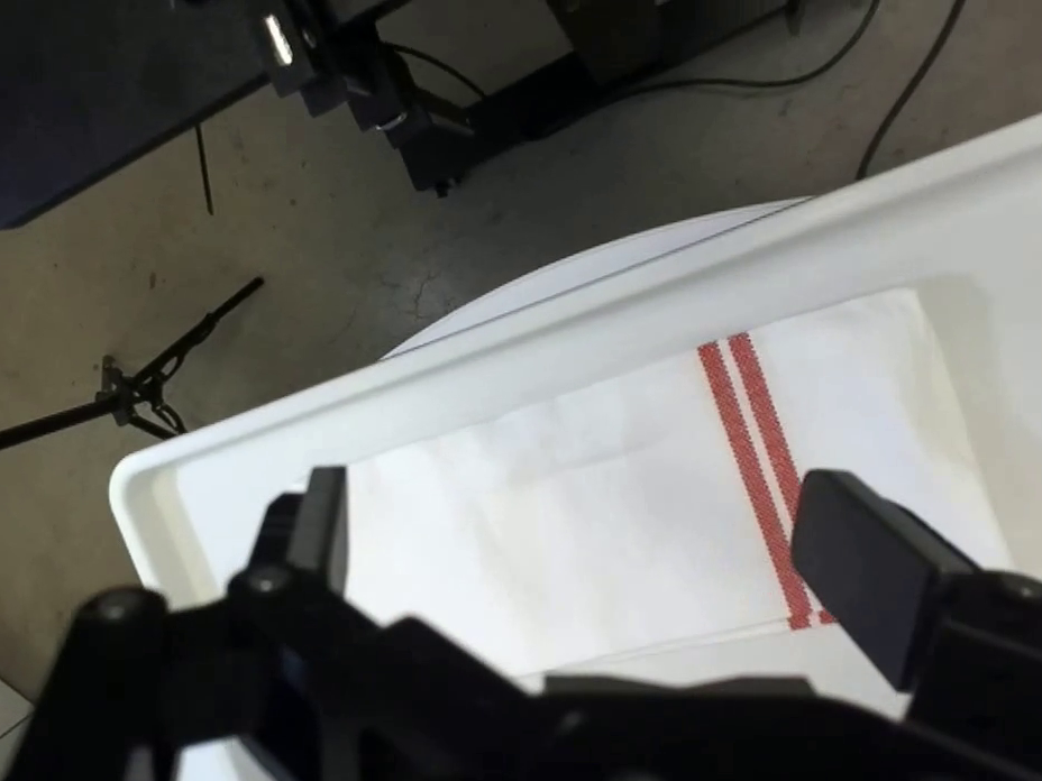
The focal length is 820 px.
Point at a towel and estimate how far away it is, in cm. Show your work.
Position in the image: (574, 529)
Edge pixels: (614, 378), (699, 643)
Apparent size = √((699 − 614)² + (643 − 378)²) = 278 px
Actual size ≈ 15.0 cm
Distance from the camera = focal length × actual size ÷ apparent size = 820 × 15.0 ÷ 278 = 44.2 cm
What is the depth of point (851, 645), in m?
0.42
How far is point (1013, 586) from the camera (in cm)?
11.7
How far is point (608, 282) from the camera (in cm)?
40.1
